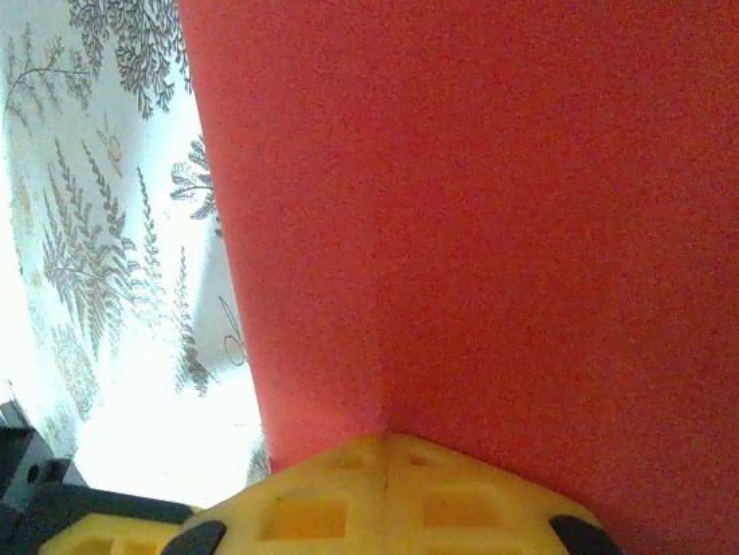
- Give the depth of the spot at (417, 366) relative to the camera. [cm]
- It's roughly 8.0 cm from the lens.
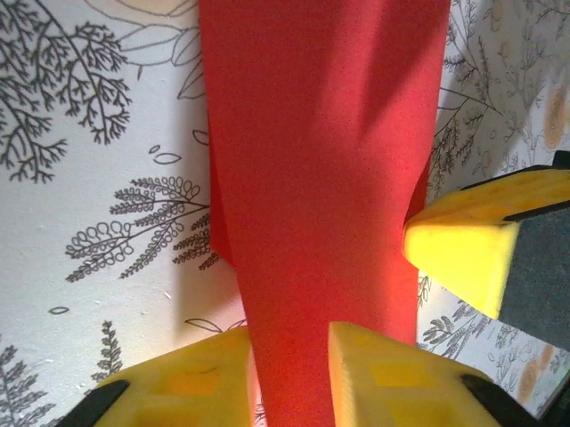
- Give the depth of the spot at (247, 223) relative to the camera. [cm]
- It's roughly 9.5 cm from the lens.
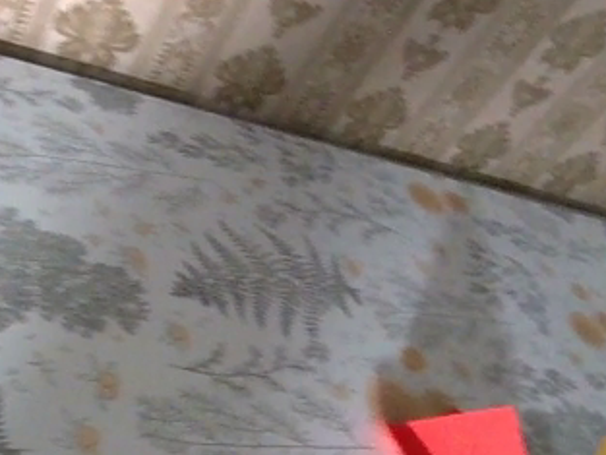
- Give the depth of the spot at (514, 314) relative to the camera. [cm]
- It's roughly 66.4 cm from the lens.
